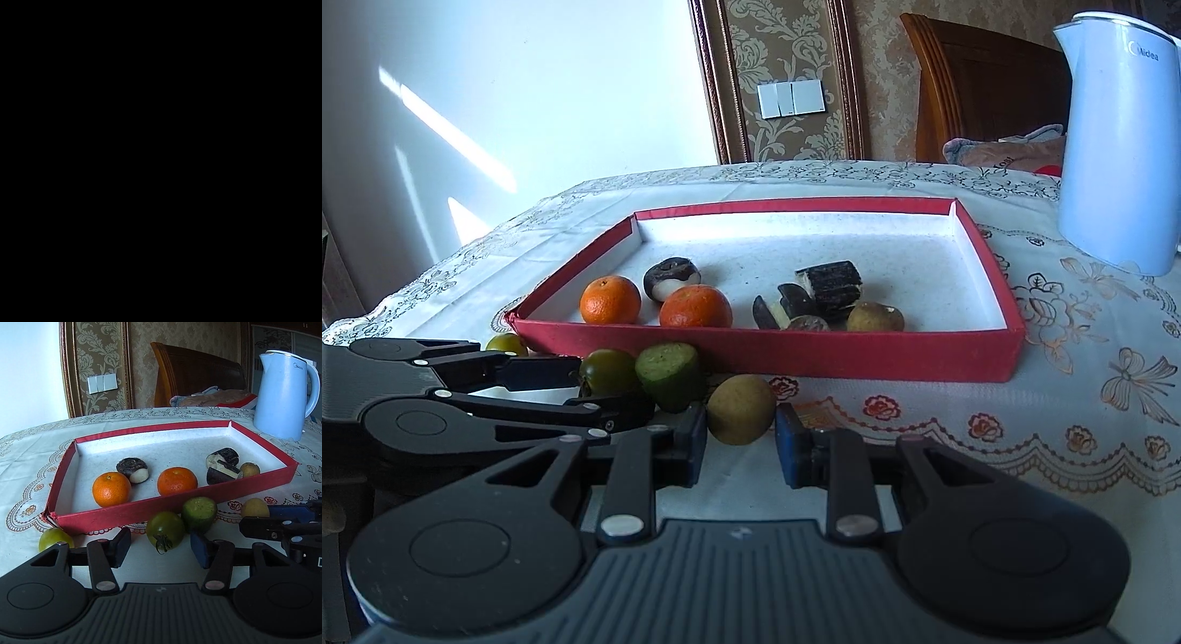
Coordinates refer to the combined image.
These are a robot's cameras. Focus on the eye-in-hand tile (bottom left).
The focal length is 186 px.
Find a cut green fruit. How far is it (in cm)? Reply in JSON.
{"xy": [199, 511], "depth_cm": 15.9}
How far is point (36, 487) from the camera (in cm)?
24.0
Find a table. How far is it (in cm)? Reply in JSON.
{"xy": [1, 495], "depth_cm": 22.4}
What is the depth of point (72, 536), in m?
0.167
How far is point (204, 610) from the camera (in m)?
0.048
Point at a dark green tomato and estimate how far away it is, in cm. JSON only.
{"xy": [165, 530], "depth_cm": 14.7}
